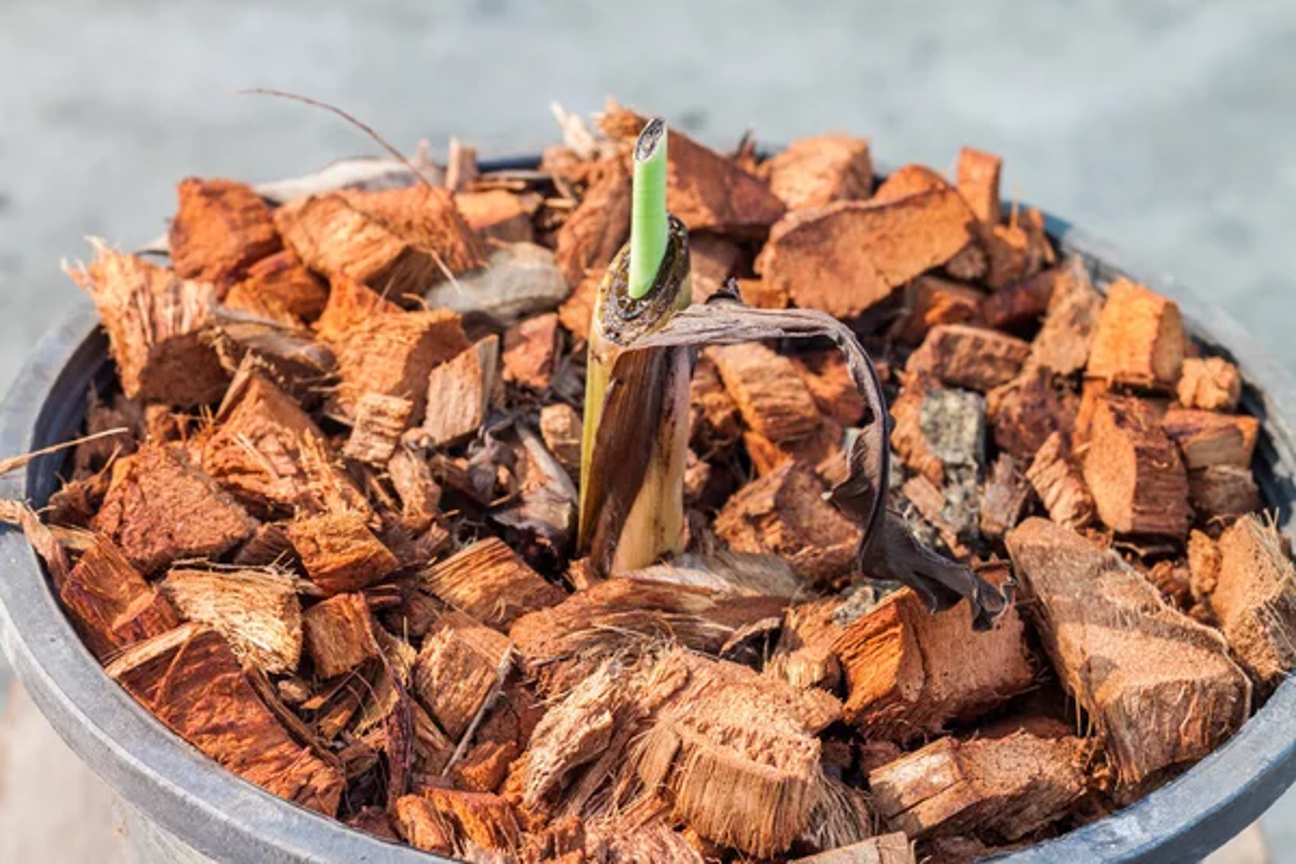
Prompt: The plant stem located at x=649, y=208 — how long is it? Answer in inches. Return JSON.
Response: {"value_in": 1.5}

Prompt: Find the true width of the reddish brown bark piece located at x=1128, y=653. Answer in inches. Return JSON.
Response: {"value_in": 1.2}

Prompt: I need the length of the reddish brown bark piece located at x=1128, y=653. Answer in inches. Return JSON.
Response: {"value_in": 2.6}

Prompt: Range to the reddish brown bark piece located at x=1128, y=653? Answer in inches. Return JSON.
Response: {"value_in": 19.4}

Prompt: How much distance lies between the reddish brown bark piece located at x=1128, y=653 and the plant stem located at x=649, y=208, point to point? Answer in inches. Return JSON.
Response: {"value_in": 5.8}

